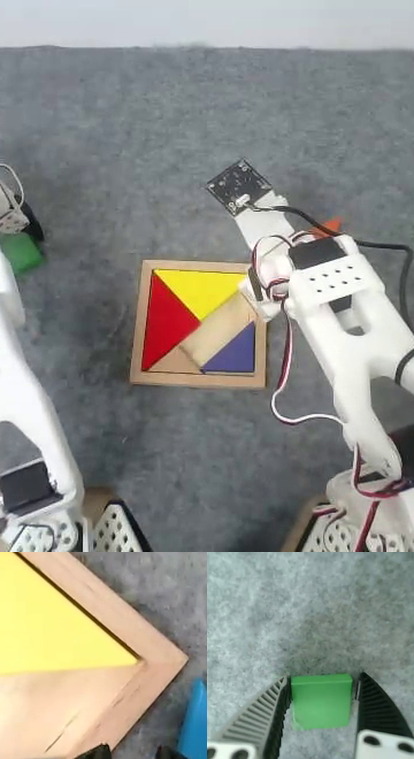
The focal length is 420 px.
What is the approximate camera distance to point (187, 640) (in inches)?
5.92

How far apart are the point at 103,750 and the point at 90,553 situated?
6.7 cm

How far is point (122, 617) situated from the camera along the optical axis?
0.463 ft

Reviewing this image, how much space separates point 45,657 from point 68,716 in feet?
0.075

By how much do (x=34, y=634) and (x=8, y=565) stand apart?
0.022 m

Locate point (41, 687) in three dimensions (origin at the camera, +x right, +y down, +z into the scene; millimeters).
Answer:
(-22, 11, 149)

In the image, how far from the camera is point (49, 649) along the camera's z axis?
141 millimetres

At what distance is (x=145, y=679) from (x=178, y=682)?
0.051 feet

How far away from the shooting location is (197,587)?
0.491 ft

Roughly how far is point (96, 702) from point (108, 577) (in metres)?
0.044

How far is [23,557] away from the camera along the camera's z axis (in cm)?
14.0

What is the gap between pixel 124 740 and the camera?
15.3 cm

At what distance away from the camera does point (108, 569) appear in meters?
0.149

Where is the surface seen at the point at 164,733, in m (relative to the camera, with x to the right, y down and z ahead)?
(0.022, 0.028, 0.152)

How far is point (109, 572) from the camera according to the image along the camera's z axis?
0.149 m

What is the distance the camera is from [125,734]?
0.148 m

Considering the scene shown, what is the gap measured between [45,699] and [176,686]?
0.047 m

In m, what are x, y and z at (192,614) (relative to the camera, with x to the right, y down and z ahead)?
(0.032, -0.015, 0.150)
